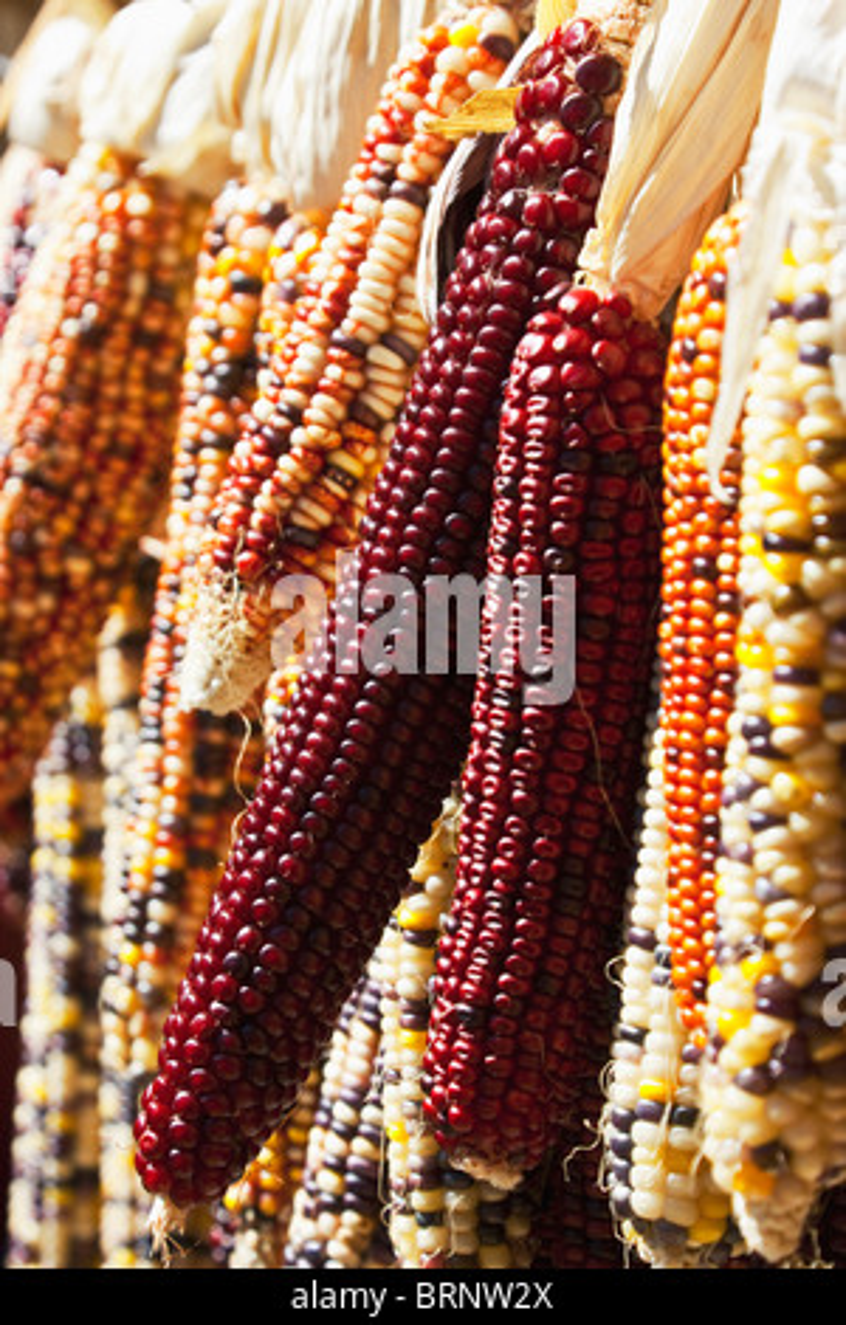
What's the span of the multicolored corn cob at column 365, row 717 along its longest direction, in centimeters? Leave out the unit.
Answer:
20.0
